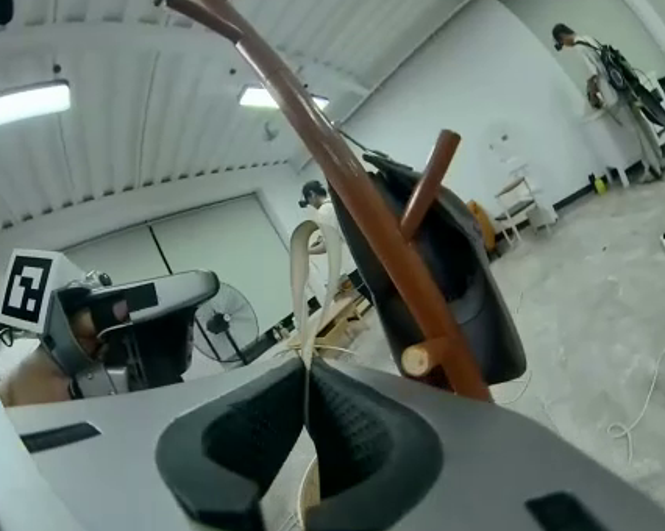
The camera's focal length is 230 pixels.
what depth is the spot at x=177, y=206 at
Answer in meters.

about 3.22 metres

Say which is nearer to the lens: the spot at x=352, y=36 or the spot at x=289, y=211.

the spot at x=352, y=36

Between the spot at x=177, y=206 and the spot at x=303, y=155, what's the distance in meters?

about 2.96 metres

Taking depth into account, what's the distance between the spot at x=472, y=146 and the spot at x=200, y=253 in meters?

about 4.79 metres

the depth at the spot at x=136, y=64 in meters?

about 1.23 metres

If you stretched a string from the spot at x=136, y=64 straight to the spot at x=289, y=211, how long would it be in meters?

about 3.68 metres

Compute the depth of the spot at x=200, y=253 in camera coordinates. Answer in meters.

about 3.60 metres

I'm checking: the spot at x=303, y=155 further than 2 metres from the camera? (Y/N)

Y

